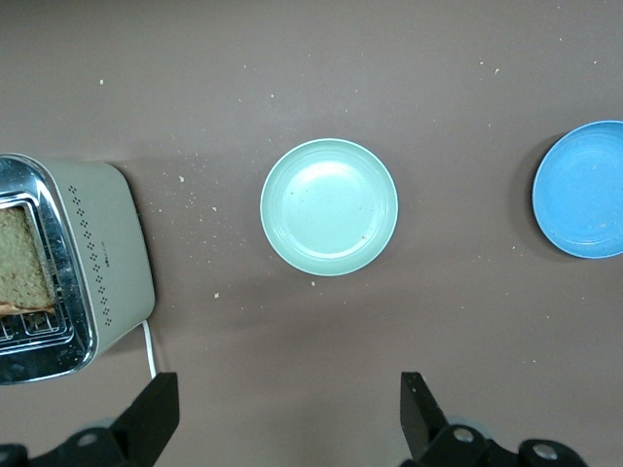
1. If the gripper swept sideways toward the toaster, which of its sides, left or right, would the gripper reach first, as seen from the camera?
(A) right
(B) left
A
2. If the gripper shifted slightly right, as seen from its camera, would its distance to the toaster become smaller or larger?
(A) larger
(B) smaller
A
